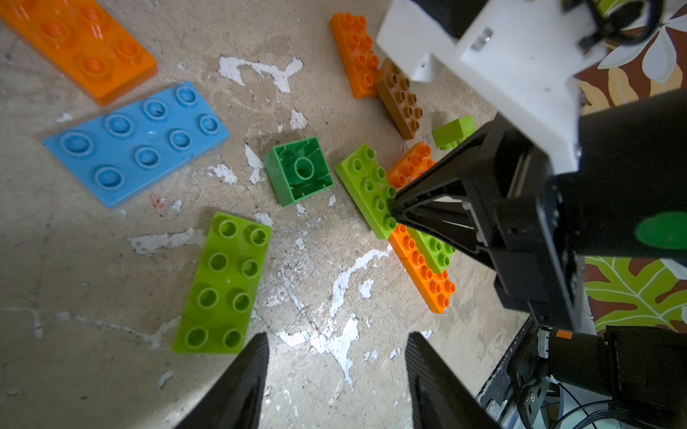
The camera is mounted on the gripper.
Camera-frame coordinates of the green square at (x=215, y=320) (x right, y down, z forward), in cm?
-6.0, 5.0, 11.7
